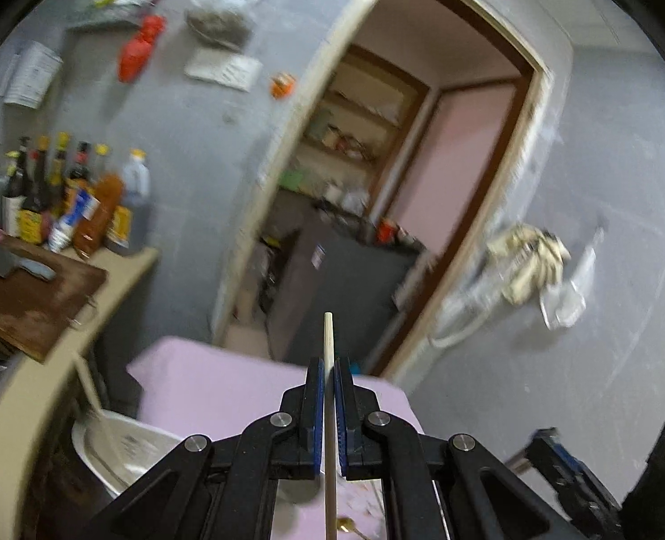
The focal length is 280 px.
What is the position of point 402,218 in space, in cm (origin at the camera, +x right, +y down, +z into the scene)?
(44.6, -33.3, 170.2)

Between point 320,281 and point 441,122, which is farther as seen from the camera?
point 441,122

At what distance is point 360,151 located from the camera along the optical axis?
6.298 ft

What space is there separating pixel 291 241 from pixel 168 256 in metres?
1.082

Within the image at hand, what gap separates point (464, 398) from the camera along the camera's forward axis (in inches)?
32.47

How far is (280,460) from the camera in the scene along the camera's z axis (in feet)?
0.198

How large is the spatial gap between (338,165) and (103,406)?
6.745ft

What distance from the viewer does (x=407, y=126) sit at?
1.795 metres

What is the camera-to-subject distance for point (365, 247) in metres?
1.188

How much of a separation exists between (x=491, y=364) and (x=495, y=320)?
15.5 cm

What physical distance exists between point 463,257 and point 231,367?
82.7 cm

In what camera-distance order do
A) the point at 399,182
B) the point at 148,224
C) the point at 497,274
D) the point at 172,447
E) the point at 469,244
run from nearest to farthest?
1. the point at 172,447
2. the point at 148,224
3. the point at 497,274
4. the point at 469,244
5. the point at 399,182

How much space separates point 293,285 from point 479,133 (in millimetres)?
1318

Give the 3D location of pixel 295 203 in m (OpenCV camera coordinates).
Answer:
(-0.263, -0.482, 1.928)

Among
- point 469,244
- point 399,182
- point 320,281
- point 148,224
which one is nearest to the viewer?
point 148,224

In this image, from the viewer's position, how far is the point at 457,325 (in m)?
0.947

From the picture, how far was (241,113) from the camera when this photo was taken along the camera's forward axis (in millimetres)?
558

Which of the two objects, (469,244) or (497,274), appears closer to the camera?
(497,274)

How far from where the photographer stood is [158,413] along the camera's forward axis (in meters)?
0.269

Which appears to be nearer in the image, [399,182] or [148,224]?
[148,224]

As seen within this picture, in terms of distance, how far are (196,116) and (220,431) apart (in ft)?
2.154

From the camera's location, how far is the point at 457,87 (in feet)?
4.632

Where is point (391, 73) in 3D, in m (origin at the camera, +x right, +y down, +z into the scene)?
(0.430, -1.462, 1.616)
